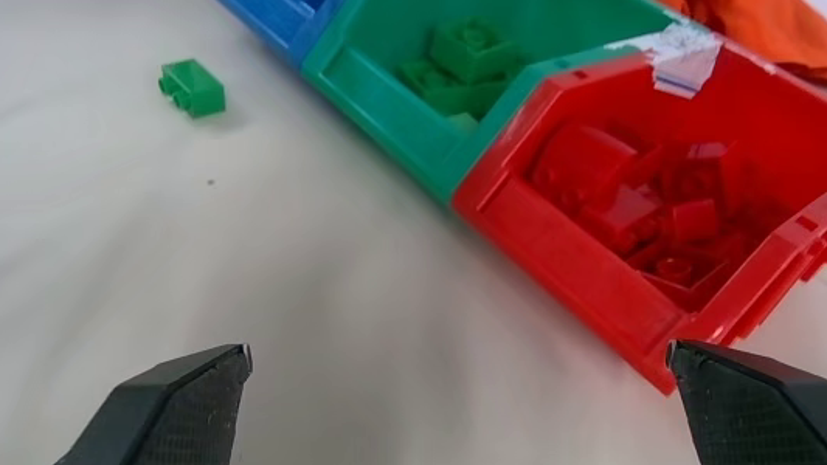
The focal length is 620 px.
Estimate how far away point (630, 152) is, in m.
0.27
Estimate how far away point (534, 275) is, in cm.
25.7
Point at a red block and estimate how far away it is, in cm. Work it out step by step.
Position in the image: (675, 273)
Edge pixels: (567, 73), (802, 278)
Apparent span = √((802 - 567)² + (278 - 73)²) = 312 px
Real span ≈ 12.8 cm
Depth = focal length × real span / apparent span = 620 × 12.8 / 312 = 25.4 cm
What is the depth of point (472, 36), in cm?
34.5
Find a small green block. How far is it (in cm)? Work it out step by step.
Position in the image: (470, 50)
Edge pixels: (439, 26), (502, 73)
Apparent span = √((502 - 439)² + (73 - 26)²) = 79 px
Real span ≈ 4.4 cm
Depth = focal length × real span / apparent span = 620 × 4.4 / 79 = 34.5 cm
